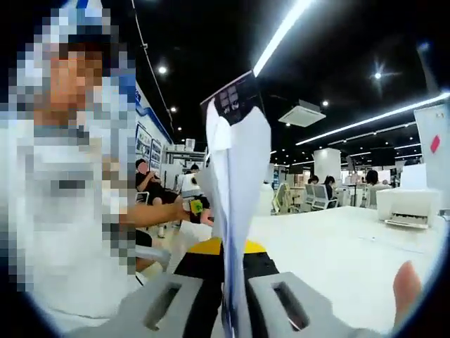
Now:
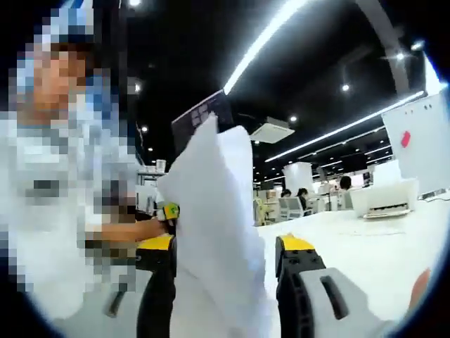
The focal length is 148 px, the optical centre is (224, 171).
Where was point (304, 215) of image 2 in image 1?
[328, 205]
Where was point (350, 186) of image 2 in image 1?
[377, 182]
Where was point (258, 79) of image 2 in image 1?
[288, 61]
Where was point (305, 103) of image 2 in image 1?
[337, 88]
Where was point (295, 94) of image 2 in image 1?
[327, 78]
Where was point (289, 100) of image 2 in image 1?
[320, 84]
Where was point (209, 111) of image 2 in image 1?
[238, 93]
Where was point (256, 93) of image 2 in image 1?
[287, 74]
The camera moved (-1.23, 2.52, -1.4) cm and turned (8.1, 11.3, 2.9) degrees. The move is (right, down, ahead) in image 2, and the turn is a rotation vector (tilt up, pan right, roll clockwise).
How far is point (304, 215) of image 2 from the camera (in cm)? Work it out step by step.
In image 1: (328, 205)
Lens distortion: too large to triangulate
Depth by eye: about 271.8 cm
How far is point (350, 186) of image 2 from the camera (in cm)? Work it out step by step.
In image 1: (377, 182)
Lens distortion: too large to triangulate
Depth by eye: about 174.0 cm
